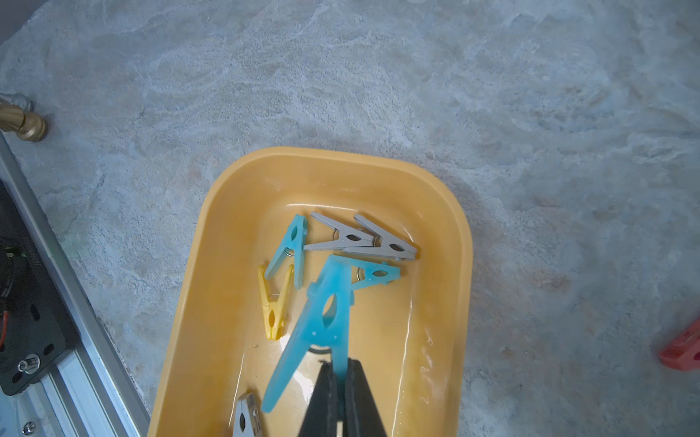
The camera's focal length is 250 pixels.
larger camera distance the storage box near (341, 155) or the spot at (201, 100): spot at (201, 100)
larger camera distance the spot at (50, 240) or the spot at (372, 390): spot at (50, 240)
larger camera distance the spot at (508, 332) or the spot at (57, 278): spot at (57, 278)
